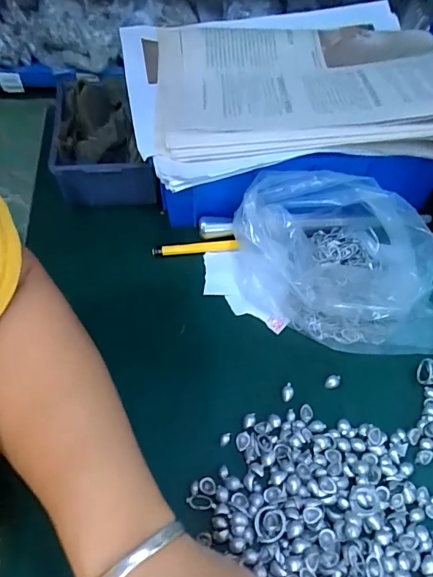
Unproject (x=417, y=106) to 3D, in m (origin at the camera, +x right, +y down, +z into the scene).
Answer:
(0.163, -0.147, 0.356)

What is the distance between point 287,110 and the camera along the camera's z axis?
1.184ft

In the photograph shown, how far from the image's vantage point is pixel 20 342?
263mm

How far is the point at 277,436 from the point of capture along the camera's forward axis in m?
0.311

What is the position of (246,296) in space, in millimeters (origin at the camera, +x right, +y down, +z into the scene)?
(28, 8, 389)

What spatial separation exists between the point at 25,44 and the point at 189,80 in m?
2.134

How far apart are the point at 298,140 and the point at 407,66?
0.148 metres

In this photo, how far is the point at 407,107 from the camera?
14.04 inches

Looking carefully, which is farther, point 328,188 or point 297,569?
point 328,188

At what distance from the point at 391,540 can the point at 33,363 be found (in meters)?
0.248

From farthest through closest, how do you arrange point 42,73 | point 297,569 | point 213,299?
point 42,73
point 213,299
point 297,569

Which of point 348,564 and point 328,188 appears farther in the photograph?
point 328,188

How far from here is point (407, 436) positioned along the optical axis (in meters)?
0.313

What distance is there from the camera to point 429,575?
0.835ft

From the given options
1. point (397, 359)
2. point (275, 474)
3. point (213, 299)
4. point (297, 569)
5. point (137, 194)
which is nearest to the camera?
point (297, 569)

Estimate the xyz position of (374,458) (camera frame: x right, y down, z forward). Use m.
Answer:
(0.113, 0.122, 0.300)

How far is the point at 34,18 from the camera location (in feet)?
8.080

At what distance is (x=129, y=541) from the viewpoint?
0.693 ft

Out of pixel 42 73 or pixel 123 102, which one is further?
pixel 42 73

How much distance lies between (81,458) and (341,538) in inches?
6.67

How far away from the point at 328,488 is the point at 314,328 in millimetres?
133

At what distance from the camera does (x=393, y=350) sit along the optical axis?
1.183 ft

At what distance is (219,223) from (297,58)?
0.172m
